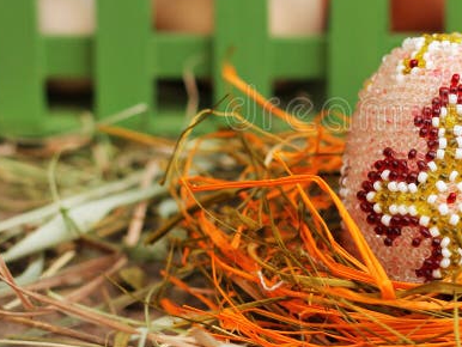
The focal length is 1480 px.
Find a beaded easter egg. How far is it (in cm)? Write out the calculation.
Location: (451, 160)
Edge pixels: (444, 36), (456, 275)
Size in pixels = sqrt((456 - 444)**2 + (275 - 36)**2) = 239 px
Actual size ~ 5.5 cm
Distance from the camera = focal length * actual size / size in pixels = 1480 * 5.5 / 239 = 34.1 cm
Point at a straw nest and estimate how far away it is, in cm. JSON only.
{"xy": [421, 323], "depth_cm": 32.2}
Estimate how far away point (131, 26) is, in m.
0.48
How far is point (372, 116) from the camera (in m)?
0.35
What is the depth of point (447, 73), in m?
0.34
